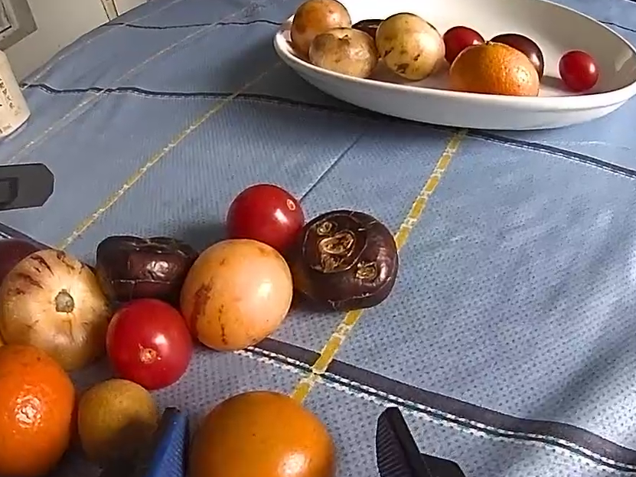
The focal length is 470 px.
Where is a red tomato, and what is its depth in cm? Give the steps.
Pixel: (148, 332)
Edges: (109, 325), (190, 359)
Size in pixels = sqrt((190 - 109)**2 + (359 - 325)**2) = 88 px
Real size ~ 3.0 cm
Depth = focal length * real size / size in pixels = 470 * 3.0 / 88 = 16.0 cm
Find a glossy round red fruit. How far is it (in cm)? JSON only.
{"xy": [577, 66], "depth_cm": 22.8}
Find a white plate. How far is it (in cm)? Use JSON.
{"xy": [492, 11], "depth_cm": 32.8}
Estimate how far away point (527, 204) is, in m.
0.193
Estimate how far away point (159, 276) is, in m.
0.164
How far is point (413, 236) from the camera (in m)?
0.190
